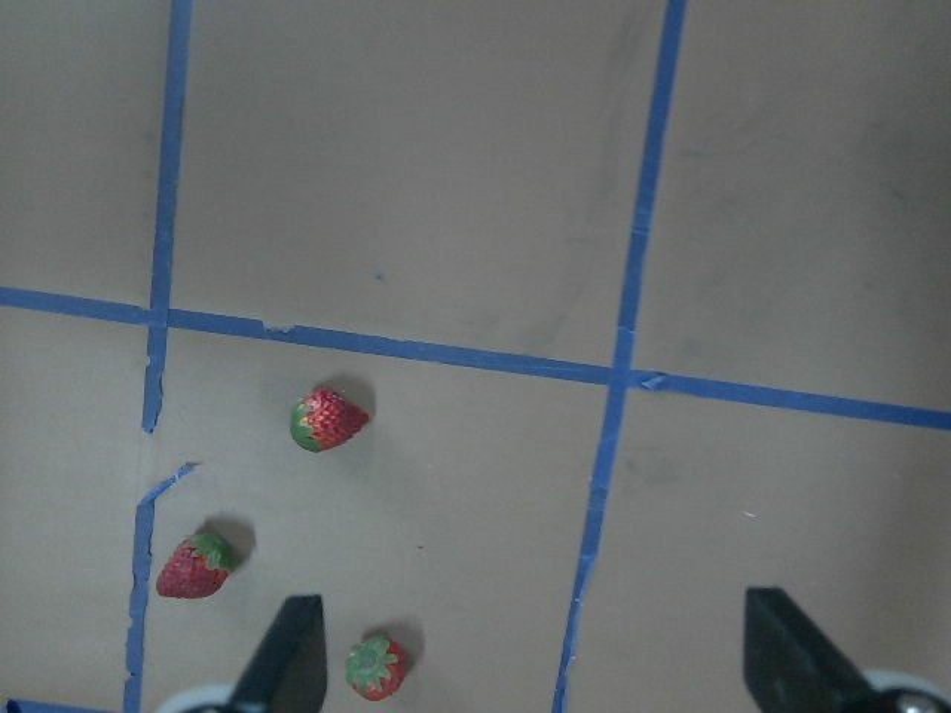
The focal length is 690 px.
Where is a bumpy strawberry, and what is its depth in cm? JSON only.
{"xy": [199, 565], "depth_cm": 35.3}
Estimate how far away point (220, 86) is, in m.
0.342
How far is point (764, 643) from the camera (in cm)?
13.5
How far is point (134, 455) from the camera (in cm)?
37.1
